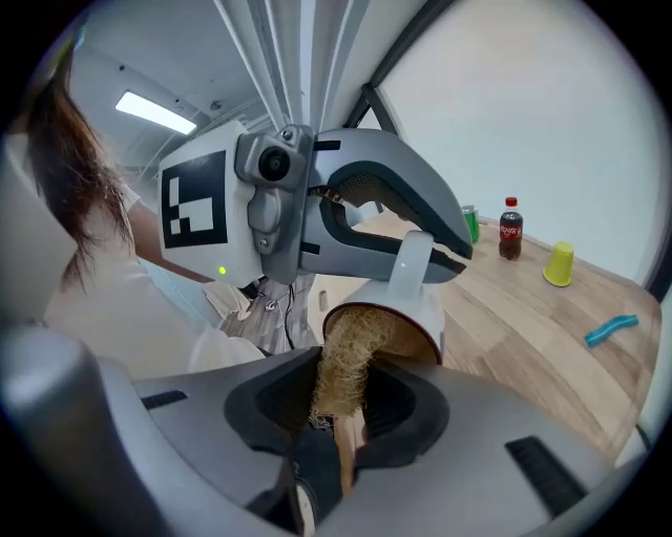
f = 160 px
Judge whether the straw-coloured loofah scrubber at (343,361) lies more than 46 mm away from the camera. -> yes
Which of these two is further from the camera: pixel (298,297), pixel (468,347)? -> pixel (298,297)
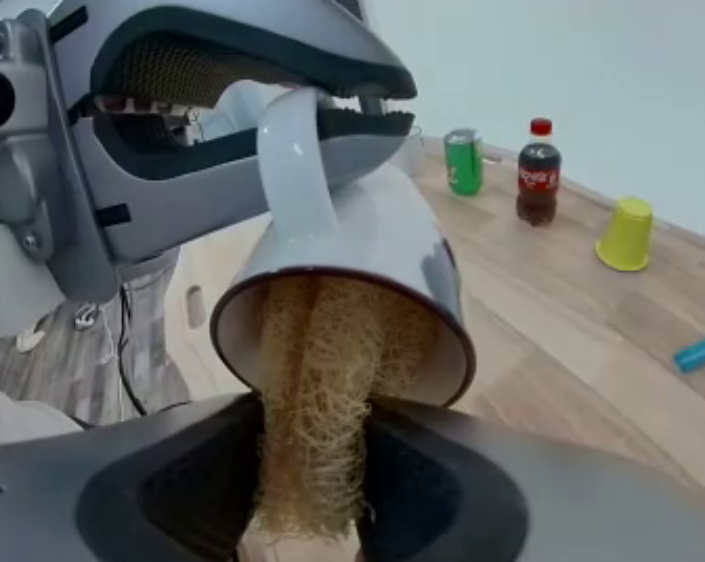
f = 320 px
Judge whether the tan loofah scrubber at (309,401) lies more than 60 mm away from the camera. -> yes
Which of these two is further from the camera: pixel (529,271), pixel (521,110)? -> pixel (521,110)
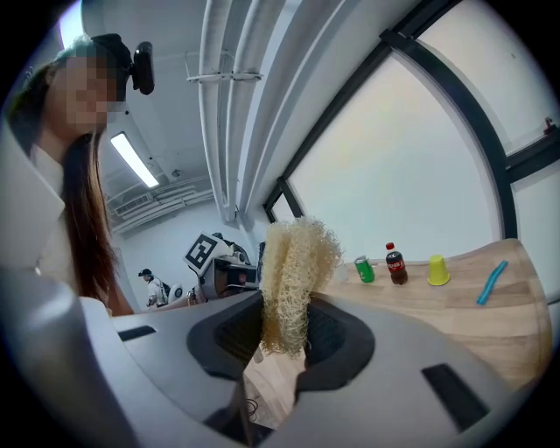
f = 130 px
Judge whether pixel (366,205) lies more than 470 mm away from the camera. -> yes
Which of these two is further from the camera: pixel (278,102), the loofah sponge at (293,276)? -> pixel (278,102)
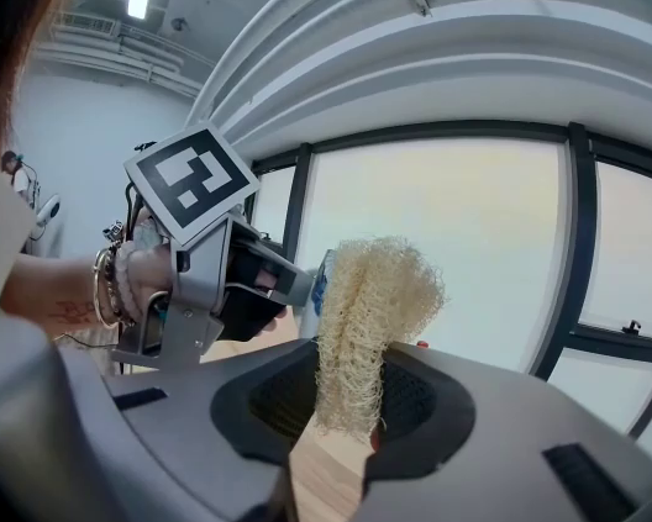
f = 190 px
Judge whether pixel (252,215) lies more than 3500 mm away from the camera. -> no
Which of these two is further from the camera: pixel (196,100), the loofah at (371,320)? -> pixel (196,100)
